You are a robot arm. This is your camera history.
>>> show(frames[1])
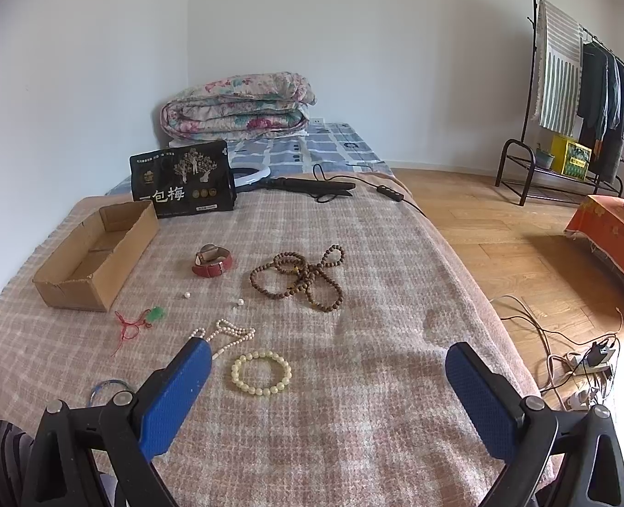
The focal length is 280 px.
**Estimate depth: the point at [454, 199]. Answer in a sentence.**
Along the camera's viewing axis, the point at [454, 199] is 1442 millimetres out.

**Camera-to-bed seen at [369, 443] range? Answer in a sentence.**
The distance from the camera to the bed seen at [369, 443] is 209 millimetres.

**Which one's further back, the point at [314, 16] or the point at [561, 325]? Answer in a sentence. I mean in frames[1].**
Seen from the camera, of the point at [314, 16] and the point at [561, 325] the further one is the point at [314, 16].

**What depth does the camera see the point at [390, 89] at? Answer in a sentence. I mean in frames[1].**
The point at [390, 89] sits 1539 millimetres from the camera.

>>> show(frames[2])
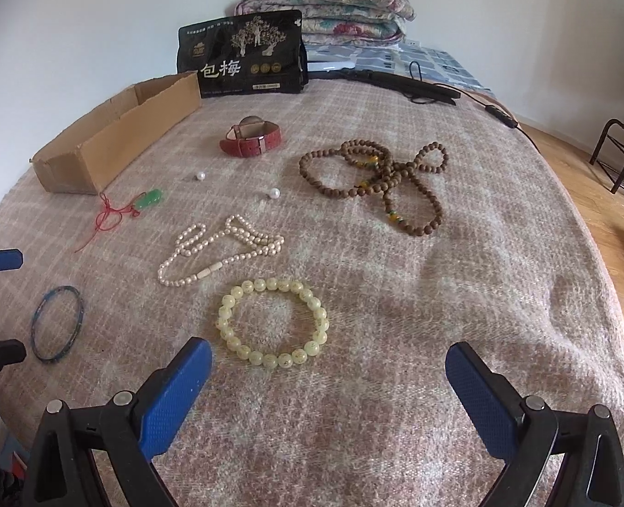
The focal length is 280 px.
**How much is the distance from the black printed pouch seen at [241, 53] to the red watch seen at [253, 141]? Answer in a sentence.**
The estimated distance from the red watch seen at [253, 141] to the black printed pouch seen at [241, 53] is 269 millimetres.

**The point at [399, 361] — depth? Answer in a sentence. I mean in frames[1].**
In camera coordinates, the point at [399, 361] has a depth of 275 millimetres.

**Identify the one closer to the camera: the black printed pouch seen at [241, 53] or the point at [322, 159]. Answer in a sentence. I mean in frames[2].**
Of the black printed pouch seen at [241, 53] and the point at [322, 159], the lower depth value goes to the point at [322, 159].

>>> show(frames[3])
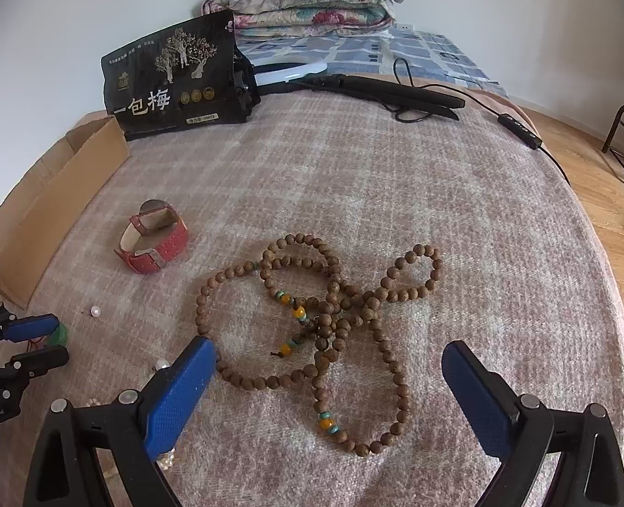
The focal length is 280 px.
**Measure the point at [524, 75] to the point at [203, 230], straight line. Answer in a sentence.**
The real-world distance between the point at [524, 75] and the point at [203, 230] is approximately 1736 millimetres.

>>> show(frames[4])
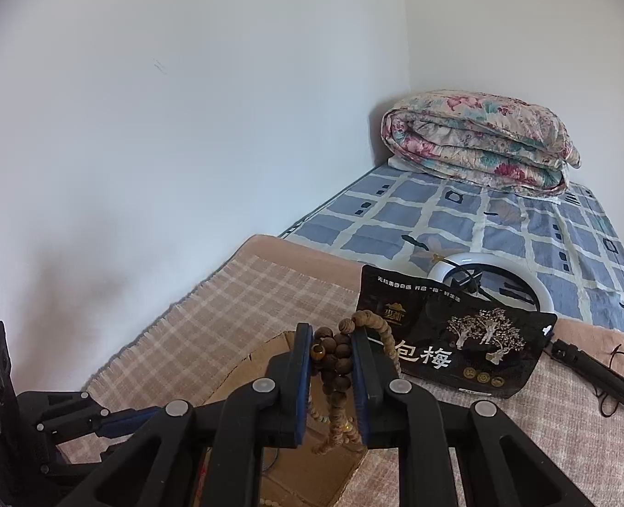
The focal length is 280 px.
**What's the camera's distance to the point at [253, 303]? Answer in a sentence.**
The distance between the lens and the point at [253, 303] is 492 millimetres.

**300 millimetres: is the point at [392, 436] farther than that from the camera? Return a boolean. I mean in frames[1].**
False

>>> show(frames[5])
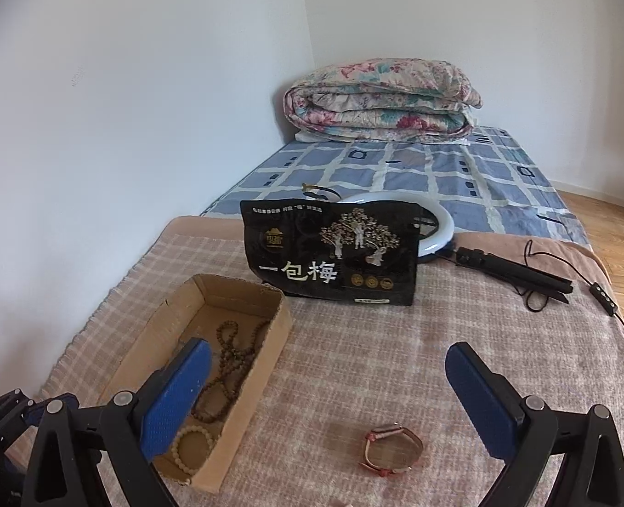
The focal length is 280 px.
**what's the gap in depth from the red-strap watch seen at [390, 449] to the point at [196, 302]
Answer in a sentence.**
Compared with the red-strap watch seen at [390, 449], the point at [196, 302] is farther from the lens by 184 millimetres.

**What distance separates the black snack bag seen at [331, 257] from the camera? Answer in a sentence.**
The camera sees the black snack bag seen at [331, 257] at a depth of 371 millimetres.

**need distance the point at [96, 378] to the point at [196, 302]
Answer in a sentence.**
From the point at [96, 378] to the point at [196, 302] it is 230 millimetres.

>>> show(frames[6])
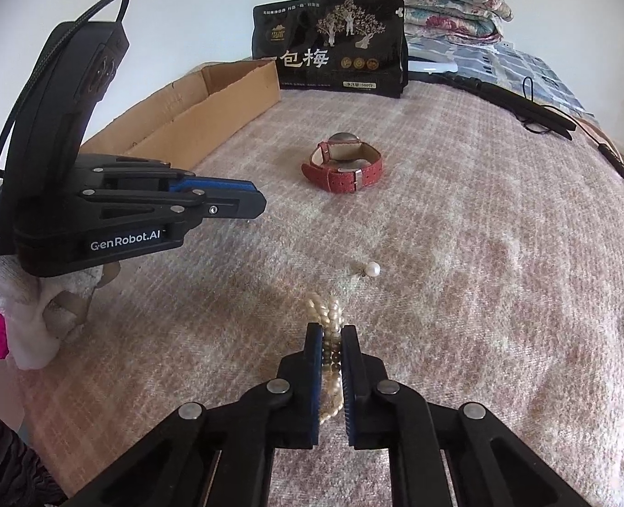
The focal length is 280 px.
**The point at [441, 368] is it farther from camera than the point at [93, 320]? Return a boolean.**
False

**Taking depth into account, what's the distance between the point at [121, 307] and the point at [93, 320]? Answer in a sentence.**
The point at [93, 320] lies at a distance from the point at [121, 307] of about 34 millimetres.

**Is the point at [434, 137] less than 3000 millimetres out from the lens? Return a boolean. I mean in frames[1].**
True

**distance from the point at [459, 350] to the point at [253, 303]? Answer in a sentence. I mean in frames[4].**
Measured point to point, the point at [459, 350] and the point at [253, 303] are 346 millimetres apart.

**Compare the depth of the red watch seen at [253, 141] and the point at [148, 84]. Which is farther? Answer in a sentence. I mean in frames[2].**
For the red watch seen at [253, 141] versus the point at [148, 84], the deeper object is the point at [148, 84].

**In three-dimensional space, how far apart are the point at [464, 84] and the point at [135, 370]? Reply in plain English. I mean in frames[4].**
Straight-line distance, the point at [464, 84] to the point at [135, 370]: 1585 millimetres.

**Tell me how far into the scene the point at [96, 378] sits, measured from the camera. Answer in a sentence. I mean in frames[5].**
The point at [96, 378] has a depth from the camera of 326 millimetres.

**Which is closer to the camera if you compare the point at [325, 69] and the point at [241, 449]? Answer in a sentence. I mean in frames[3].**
For the point at [325, 69] versus the point at [241, 449], closer to the camera is the point at [241, 449].

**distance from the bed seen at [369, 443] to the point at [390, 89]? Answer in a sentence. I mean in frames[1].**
A string stretched from the bed seen at [369, 443] to the point at [390, 89] would measure 1859 millimetres.

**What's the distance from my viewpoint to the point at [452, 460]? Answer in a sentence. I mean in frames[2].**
The camera's distance to the point at [452, 460] comes out to 98 millimetres.

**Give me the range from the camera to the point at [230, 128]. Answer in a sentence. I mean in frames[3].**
The range from the camera to the point at [230, 128] is 313 millimetres.

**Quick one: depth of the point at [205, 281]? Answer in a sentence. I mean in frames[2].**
The depth at the point at [205, 281] is 173 millimetres.

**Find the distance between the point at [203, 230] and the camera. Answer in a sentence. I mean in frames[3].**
The range from the camera to the point at [203, 230] is 204 millimetres.

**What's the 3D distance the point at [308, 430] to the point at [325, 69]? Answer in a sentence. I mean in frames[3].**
The distance separating the point at [308, 430] and the point at [325, 69] is roughly 502 millimetres.

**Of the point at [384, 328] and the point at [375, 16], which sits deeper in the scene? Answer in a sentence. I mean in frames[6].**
Of the point at [384, 328] and the point at [375, 16], the one sitting further away is the point at [375, 16].

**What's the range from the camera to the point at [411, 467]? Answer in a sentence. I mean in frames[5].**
The point at [411, 467] appears at a camera distance of 206 millimetres.

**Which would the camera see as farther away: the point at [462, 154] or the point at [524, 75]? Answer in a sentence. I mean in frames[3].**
Of the two, the point at [462, 154] and the point at [524, 75], the farther is the point at [524, 75].

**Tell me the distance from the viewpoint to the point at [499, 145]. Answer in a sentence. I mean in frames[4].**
The depth at the point at [499, 145] is 750 millimetres.

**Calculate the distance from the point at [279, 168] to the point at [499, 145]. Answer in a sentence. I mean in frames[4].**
The point at [279, 168] and the point at [499, 145] sit about 730 millimetres from each other.

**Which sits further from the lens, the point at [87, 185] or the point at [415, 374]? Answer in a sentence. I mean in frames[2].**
Between the point at [415, 374] and the point at [87, 185], the one lying at greater depth is the point at [87, 185].

